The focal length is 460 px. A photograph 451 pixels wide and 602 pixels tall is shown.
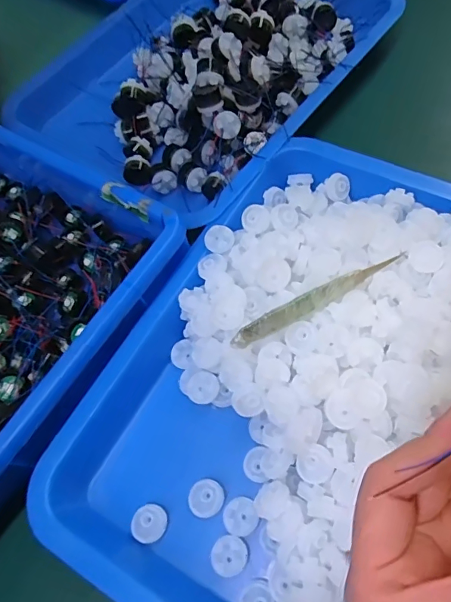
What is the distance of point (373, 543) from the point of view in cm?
14.5

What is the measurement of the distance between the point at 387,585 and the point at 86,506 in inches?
7.87

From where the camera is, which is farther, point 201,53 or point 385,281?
point 201,53

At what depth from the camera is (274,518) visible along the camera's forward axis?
0.794 feet

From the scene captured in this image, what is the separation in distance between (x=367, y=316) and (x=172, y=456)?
0.154 metres

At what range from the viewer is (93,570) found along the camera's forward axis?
0.263 m

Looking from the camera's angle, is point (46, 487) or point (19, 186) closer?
point (46, 487)

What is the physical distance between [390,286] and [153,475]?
189mm

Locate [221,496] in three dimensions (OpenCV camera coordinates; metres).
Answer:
(-0.001, 0.120, 0.283)

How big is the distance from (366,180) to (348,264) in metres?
0.089

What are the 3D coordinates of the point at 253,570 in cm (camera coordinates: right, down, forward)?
(1.8, 15.7, 26.6)

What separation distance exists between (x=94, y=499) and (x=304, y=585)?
0.137 metres

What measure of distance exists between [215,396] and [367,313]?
11.2 cm

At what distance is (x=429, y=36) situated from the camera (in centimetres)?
42.5

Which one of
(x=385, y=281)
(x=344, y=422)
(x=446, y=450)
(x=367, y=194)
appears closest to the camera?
(x=446, y=450)

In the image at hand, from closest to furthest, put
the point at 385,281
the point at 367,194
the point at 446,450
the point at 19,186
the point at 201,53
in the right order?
the point at 446,450, the point at 385,281, the point at 367,194, the point at 201,53, the point at 19,186

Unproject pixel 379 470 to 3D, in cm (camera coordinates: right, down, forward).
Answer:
(5.2, 5.7, 14.8)

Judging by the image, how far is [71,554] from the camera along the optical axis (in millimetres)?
268

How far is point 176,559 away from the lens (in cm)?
27.9

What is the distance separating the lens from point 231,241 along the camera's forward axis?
327 mm

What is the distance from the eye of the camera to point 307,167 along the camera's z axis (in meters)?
0.358

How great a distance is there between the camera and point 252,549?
0.272 meters

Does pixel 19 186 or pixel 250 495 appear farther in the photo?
pixel 19 186
